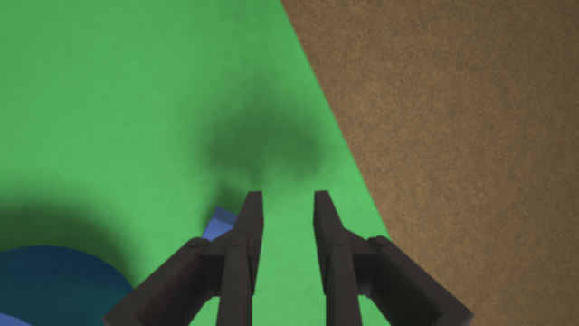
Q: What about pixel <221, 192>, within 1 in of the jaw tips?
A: no
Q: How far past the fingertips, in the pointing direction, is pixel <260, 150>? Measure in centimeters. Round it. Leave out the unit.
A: 3
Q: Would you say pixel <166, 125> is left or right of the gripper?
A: left
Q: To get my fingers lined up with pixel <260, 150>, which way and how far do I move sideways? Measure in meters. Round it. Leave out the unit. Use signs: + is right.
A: -0.02
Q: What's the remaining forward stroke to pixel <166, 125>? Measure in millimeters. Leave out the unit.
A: 30
